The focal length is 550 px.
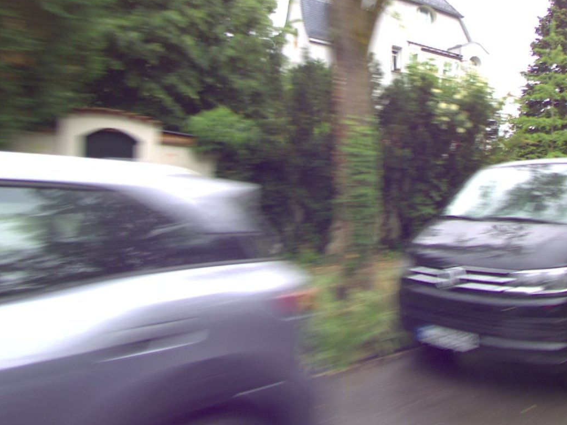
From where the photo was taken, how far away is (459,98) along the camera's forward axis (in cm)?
1155

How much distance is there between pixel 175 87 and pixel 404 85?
620cm

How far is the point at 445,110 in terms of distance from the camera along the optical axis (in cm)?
1183

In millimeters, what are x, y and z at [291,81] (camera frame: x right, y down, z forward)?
(177, -2434, 10557)

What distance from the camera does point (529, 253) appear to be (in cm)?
406

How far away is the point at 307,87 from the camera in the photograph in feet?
33.1

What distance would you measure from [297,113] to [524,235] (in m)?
6.21

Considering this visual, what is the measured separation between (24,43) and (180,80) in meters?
7.59

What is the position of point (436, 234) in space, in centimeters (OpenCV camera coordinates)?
(139, 19, 486)

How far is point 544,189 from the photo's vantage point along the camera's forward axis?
6.08 meters

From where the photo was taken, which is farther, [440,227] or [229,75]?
[229,75]

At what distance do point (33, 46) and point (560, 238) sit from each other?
6199mm

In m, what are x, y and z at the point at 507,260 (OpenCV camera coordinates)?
(1.74, 0.36, 4.12)

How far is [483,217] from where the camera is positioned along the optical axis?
191 inches

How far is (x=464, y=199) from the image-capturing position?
5683 millimetres

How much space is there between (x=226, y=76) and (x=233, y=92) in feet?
5.07

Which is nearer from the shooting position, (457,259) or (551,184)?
(457,259)

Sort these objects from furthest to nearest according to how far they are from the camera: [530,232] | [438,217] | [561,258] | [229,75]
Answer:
1. [229,75]
2. [438,217]
3. [530,232]
4. [561,258]

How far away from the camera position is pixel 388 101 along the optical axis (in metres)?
10.8

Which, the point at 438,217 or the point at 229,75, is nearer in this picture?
the point at 438,217

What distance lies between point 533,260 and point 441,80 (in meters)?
9.06

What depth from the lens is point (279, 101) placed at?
10412mm

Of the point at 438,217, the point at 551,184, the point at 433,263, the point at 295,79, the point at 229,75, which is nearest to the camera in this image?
the point at 433,263
